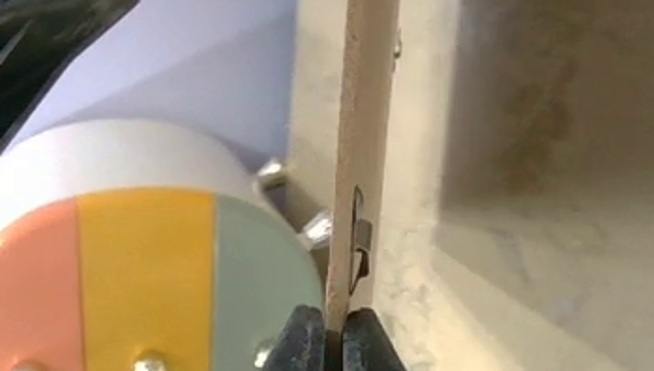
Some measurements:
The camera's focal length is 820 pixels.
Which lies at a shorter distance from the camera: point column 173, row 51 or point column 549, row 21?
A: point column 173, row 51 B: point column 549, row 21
B: point column 549, row 21
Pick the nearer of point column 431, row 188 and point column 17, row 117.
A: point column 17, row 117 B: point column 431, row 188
A: point column 17, row 117
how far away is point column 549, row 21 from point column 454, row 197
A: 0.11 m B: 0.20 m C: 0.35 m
A: 0.11 m
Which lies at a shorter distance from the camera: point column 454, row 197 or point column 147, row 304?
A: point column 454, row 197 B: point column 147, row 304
A: point column 454, row 197
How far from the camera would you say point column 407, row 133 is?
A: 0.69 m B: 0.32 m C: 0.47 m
C: 0.47 m
